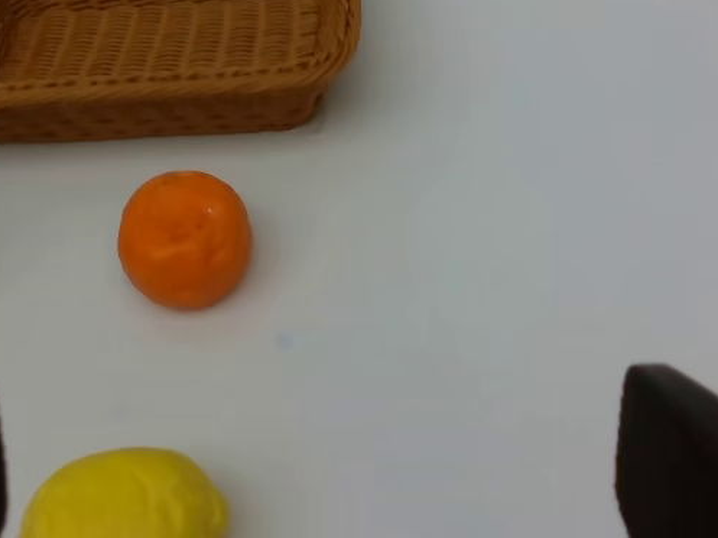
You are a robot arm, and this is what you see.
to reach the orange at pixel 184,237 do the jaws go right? no
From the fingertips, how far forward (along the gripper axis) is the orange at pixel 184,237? 30.4 centimetres more.
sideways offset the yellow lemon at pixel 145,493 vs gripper Close to 5.2 centimetres to the left.
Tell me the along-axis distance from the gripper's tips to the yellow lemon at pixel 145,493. Close to 17.5 centimetres.
